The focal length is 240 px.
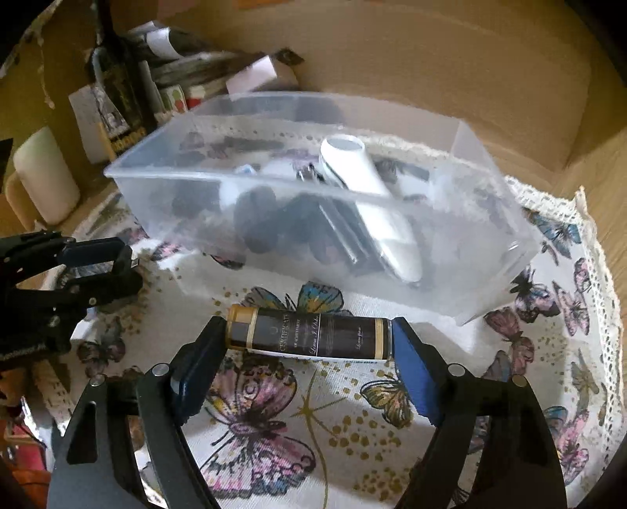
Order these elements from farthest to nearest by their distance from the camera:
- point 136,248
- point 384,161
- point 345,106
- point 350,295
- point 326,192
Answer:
point 384,161 → point 345,106 → point 136,248 → point 350,295 → point 326,192

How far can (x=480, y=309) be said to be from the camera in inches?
4.46

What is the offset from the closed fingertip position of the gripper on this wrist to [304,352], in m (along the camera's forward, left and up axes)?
(-0.026, 0.002, -0.005)

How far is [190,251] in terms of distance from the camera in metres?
0.165

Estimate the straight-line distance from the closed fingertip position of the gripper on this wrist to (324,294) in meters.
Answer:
0.023

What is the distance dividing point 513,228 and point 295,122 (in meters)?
0.237

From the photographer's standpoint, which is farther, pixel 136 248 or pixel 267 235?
pixel 136 248

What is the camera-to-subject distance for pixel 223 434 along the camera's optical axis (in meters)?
0.094

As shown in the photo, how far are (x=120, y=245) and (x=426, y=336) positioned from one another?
8.68 inches

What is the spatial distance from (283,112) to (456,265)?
22.3cm

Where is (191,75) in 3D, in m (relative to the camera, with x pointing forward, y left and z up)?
(0.206, 0.142, 0.225)

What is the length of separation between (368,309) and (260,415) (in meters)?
0.084

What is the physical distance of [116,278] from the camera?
11.5 centimetres

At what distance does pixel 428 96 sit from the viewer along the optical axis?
236 millimetres

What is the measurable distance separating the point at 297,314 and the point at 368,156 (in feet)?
0.464

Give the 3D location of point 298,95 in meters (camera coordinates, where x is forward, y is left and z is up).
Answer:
(0.192, 0.008, 0.156)

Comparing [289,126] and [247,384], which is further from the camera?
[289,126]

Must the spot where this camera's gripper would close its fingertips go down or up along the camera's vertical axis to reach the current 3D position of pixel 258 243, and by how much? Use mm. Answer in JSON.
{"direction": "up", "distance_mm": 45}

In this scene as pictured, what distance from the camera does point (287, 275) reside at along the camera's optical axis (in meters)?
0.150

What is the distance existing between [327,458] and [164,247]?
0.181m

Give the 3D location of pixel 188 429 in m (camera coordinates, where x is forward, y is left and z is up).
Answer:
(0.094, 0.063, -0.090)

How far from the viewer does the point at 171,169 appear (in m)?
0.106

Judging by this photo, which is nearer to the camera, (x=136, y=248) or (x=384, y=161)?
(x=136, y=248)

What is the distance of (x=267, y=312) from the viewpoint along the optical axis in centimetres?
11.3

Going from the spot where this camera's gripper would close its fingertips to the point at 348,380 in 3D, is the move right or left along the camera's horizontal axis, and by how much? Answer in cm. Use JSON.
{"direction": "right", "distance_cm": 2.0}

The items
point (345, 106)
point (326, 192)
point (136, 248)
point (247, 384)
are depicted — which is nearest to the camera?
point (326, 192)

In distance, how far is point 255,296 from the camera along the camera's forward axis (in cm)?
14.3
